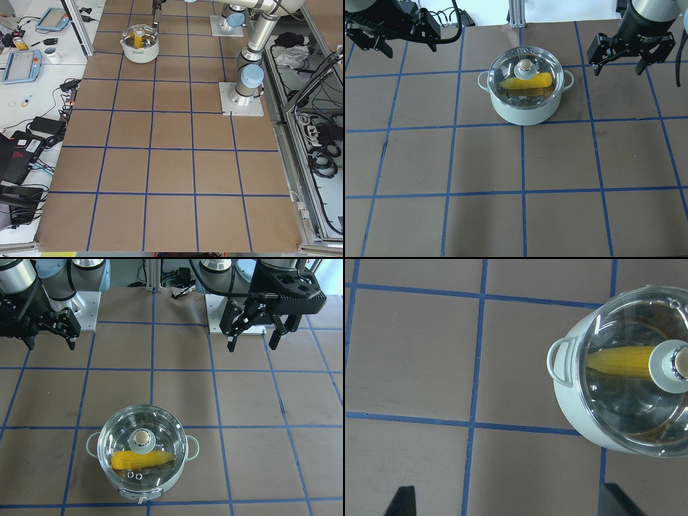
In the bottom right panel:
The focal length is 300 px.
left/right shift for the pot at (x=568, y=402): Right: 12.3 cm.
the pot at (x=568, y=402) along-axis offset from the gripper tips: 30.8 cm.
